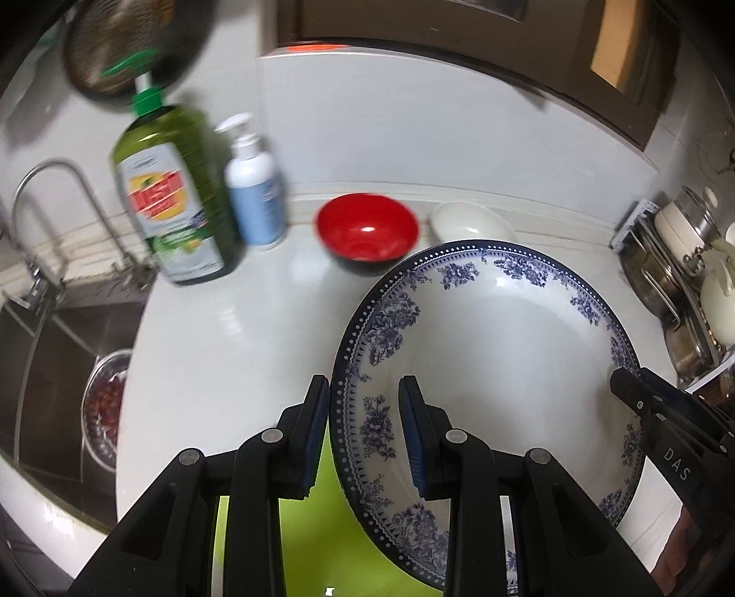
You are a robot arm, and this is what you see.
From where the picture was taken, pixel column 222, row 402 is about 9.7 inches away.
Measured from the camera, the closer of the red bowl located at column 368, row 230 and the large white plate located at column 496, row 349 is the large white plate.
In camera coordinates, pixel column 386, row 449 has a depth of 4.8 inches.
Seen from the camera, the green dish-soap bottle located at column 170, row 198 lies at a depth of 8.2 inches.
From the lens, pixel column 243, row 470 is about 2.4 inches away.
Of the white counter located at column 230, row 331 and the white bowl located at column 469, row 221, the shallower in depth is the white counter.
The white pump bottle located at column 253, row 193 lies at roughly 10.8 inches from the camera.
